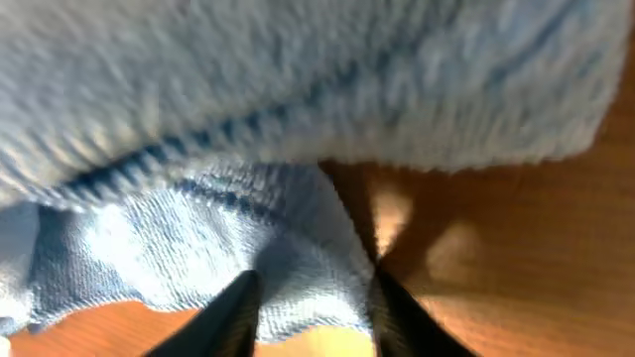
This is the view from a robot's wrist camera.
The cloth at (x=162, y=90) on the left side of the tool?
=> Yep
